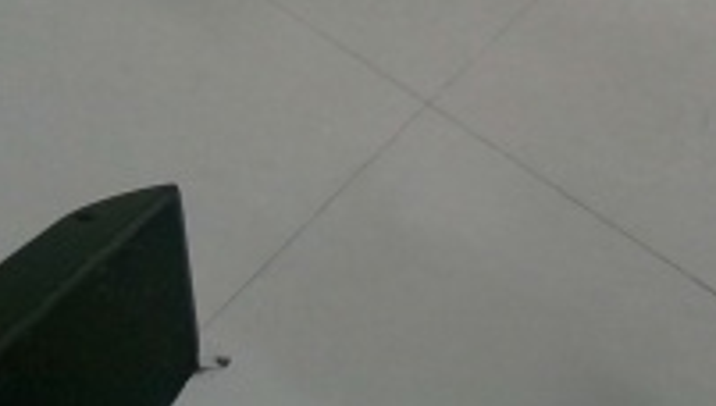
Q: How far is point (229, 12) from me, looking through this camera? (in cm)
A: about 22.2 centimetres
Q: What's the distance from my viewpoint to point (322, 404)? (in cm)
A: about 16.4 centimetres
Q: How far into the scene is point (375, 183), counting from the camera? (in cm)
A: about 18.6 centimetres
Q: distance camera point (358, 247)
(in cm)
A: about 17.9 centimetres
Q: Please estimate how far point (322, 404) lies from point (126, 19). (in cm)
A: about 12.7 centimetres
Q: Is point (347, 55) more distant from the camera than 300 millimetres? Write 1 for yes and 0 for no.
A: 0
